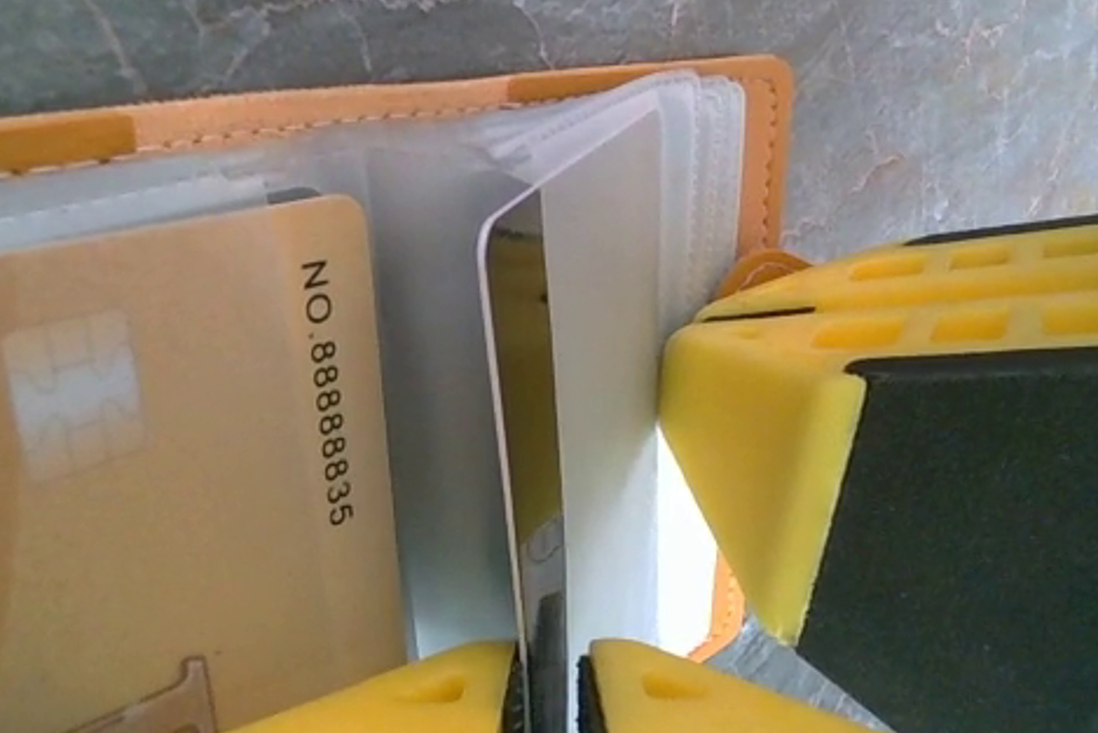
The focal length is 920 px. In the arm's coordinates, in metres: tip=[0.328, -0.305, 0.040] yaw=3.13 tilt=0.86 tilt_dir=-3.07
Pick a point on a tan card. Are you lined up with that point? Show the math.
Tan card: pixel (108, 549)
Spot straight below the gripper: (552, 680)
Error right in the image: about -0.033 m
Error up in the image: about 0.028 m
Image right, in the arm's axes = (cos(yaw), sin(yaw)) = (cos(3.13), sin(3.13)) = (-1.000, 0.012)
Image up, in the arm's axes = (-sin(yaw), cos(yaw)) = (-0.012, -1.000)
Move = error right * image right + error up * image up = -0.033 * (-1.000, 0.012) + 0.028 * (-0.012, -1.000) = (0.033, -0.028) m
Goal = tip + move = (0.328, -0.305) + (0.033, -0.028) = (0.361, -0.333) m
Distance to move = sqrt(0.033^2 + (-0.028)^2) = 0.043 m
Lined up (within 0.02 m)? 0.043 >= 0.02, so no
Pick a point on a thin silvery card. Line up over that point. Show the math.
Thin silvery card: pixel (530, 408)
Spot straight below the gripper: (552, 680)
Error right in the image: about 0.001 m
Error up in the image: about 0.029 m
Image right, in the arm's axes = (cos(yaw), sin(yaw)) = (cos(3.13), sin(3.13)) = (-1.000, 0.012)
Image up, in the arm's axes = (-sin(yaw), cos(yaw)) = (-0.012, -1.000)
Move = error right * image right + error up * image up = 0.001 * (-1.000, 0.012) + 0.029 * (-0.012, -1.000) = (-0.001, -0.029) m
Goal = tip + move = (0.328, -0.305) + (-0.001, -0.029) = (0.327, -0.334) m
Distance to move = sqrt((-0.001)^2 + (-0.029)^2) = 0.029 m
Already lined up (within 0.02 m)? 0.029 >= 0.02, so no
